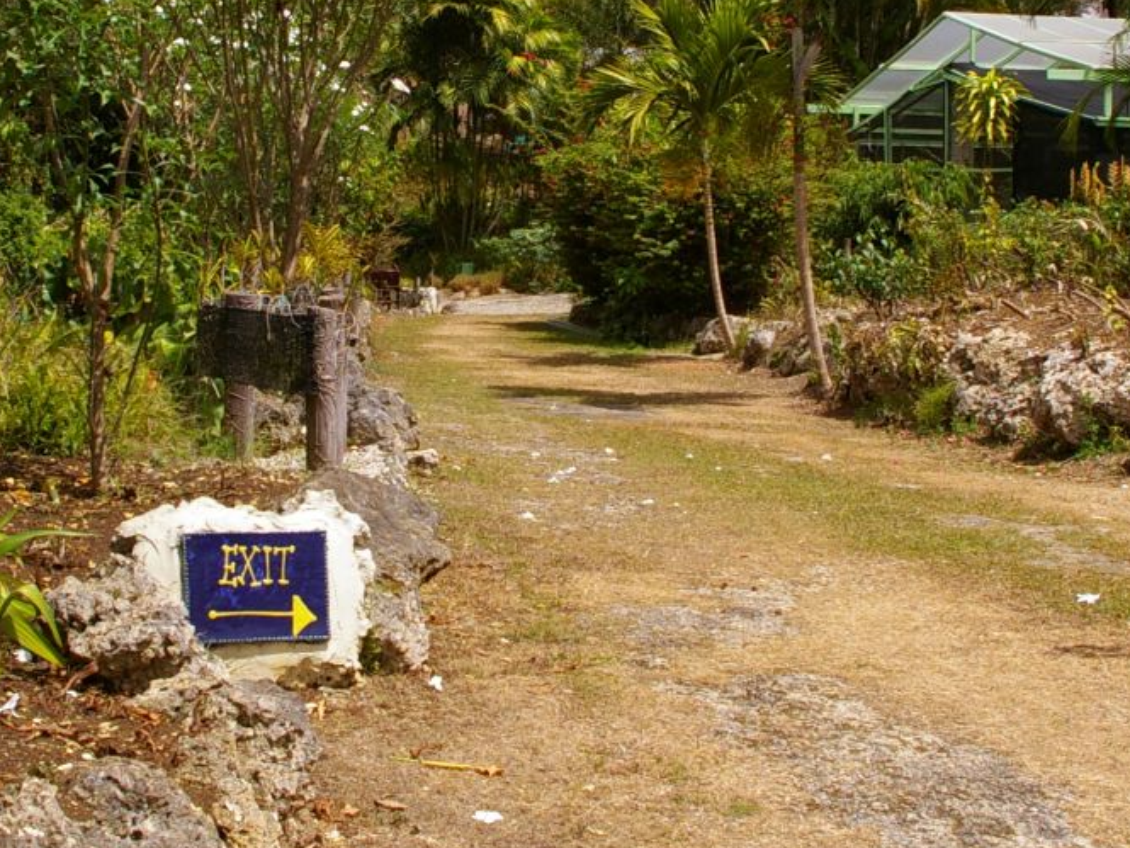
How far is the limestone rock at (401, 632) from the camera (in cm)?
593.4
